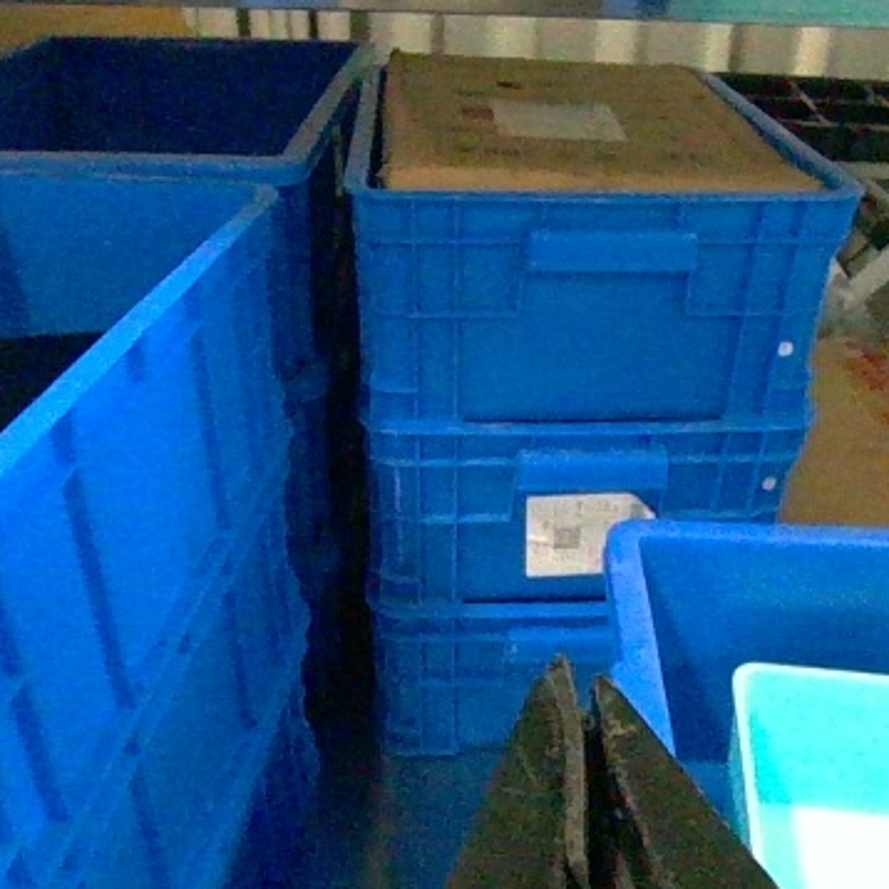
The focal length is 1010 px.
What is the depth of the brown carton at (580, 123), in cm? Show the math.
True size ≈ 28.1 cm
Opposite edges: (384, 121), (749, 125)
Apparent size = √((749 - 384)² + (125 - 121)²) = 365 px
Distance = focal length × true size / apparent size = 1010 × 28.1 / 365 = 77.8 cm
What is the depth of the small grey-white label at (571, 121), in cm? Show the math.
True size ≈ 9.3 cm
Opposite edges: (494, 118), (616, 123)
Apparent size = √((616 - 494)² + (123 - 118)²) = 122 px
Distance = focal length × true size / apparent size = 1010 × 9.3 / 122 = 77.0 cm
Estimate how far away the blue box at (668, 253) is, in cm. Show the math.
True size ≈ 29.9 cm
Opposite edges: (359, 255), (836, 252)
Apparent size = √((836 - 359)² + (255 - 252)²) = 477 px
Distance = focal length × true size / apparent size = 1010 × 29.9 / 477 = 63.3 cm
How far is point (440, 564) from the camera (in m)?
0.732
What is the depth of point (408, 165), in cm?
62.0
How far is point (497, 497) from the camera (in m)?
0.702
